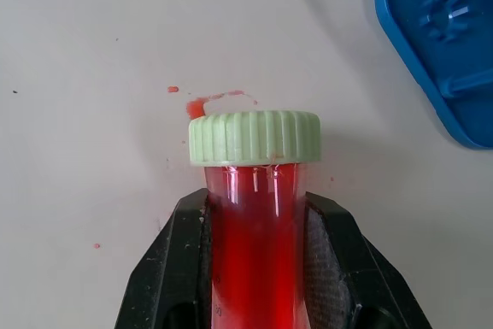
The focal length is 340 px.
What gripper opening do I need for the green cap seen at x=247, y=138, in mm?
around 14mm
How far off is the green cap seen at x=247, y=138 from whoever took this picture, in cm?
around 8.5cm
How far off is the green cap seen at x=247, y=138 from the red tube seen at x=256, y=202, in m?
around 0.017m
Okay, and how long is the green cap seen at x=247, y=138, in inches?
around 1.5in
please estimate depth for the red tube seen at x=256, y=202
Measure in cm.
around 8.7cm
